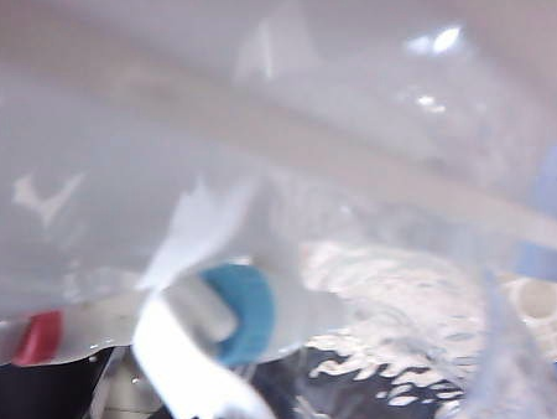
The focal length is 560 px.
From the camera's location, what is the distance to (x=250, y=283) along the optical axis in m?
0.134

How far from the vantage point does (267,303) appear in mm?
135

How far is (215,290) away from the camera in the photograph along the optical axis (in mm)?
128

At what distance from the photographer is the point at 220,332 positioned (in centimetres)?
12.4

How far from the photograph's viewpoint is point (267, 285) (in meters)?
0.137

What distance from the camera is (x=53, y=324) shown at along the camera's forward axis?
19.9cm

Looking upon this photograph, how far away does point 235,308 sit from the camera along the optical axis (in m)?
0.129
